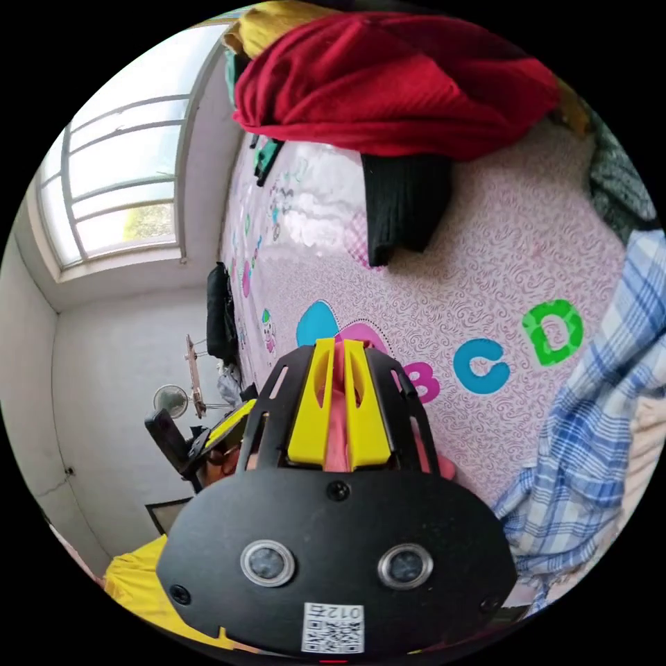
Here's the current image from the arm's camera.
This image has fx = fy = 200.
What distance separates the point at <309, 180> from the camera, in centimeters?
26.9 cm
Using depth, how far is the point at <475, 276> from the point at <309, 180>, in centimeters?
30.7 cm
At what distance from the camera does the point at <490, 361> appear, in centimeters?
11.6 cm
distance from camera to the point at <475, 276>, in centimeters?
11.7 cm
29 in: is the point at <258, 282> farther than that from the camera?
no
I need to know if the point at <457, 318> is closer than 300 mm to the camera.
yes
